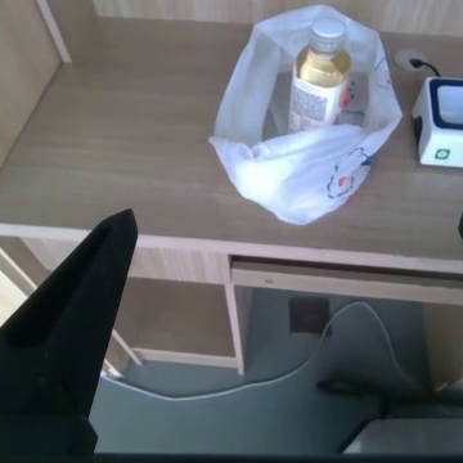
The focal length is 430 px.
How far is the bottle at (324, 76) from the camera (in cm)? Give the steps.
Physical span: about 6.4 cm
Edge pixels: (293, 74), (348, 78)
Span in pixels = sqrt((348 - 293)^2 + (78 - 74)^2) = 55 px
Distance from the camera = focal length * physical span / span in pixels = 430 * 6.4 / 55 = 50.0 cm
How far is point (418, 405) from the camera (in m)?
1.097
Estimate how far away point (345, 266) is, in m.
0.611
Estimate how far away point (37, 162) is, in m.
0.591
